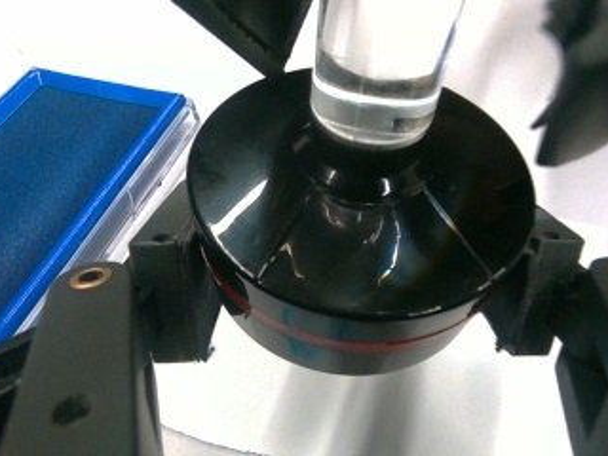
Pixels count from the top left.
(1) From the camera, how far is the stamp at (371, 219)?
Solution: The camera is 58 mm from the stamp at (371, 219).
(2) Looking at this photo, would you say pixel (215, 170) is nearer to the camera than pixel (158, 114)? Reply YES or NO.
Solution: YES
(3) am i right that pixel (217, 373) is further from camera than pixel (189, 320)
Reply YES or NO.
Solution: YES
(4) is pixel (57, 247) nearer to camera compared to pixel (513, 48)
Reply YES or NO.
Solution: YES
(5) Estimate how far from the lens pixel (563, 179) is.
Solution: I'd estimate 152 mm.
